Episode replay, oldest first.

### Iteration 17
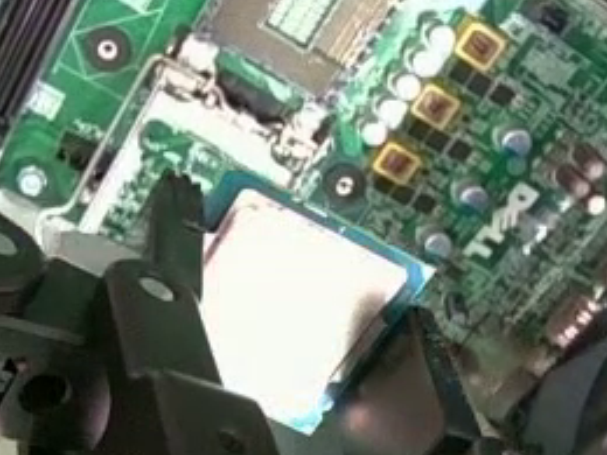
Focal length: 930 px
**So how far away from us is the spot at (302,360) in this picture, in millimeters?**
153 millimetres

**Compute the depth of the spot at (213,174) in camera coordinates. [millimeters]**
265 millimetres

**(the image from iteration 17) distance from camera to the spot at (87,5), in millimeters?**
242 millimetres


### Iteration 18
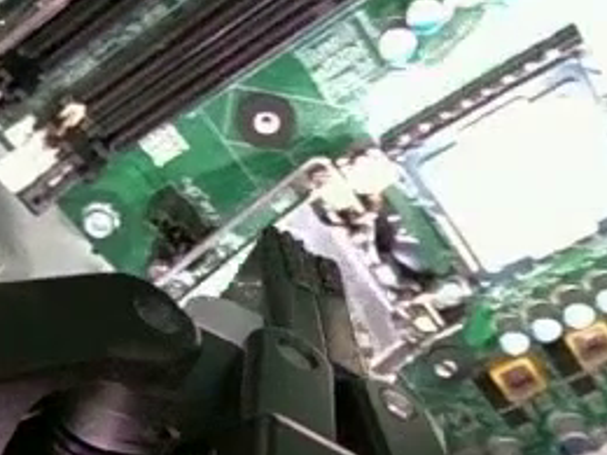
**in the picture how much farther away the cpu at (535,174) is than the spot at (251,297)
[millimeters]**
36 millimetres


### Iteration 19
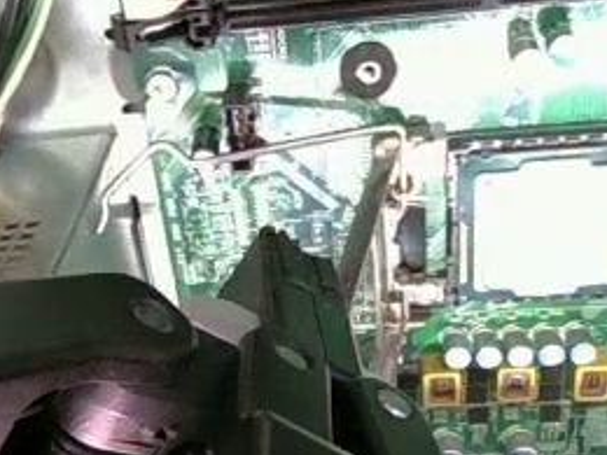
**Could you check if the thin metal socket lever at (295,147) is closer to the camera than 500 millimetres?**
Yep

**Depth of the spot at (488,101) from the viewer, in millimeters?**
203 millimetres


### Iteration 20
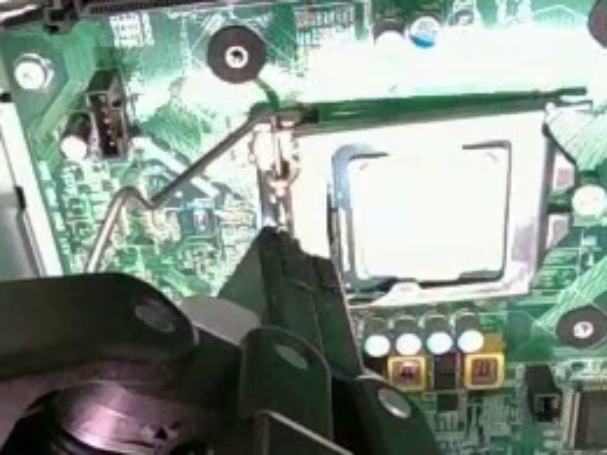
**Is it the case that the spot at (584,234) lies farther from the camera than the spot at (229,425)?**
Yep

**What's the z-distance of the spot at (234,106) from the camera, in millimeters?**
203 millimetres

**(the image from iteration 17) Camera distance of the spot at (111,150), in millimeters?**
258 millimetres

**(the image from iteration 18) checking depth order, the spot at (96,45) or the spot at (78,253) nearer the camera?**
The spot at (96,45)

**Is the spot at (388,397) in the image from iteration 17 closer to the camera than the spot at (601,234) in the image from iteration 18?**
Yep

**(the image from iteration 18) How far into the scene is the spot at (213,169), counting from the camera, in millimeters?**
197 millimetres

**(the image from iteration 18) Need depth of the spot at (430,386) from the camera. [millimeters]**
225 millimetres

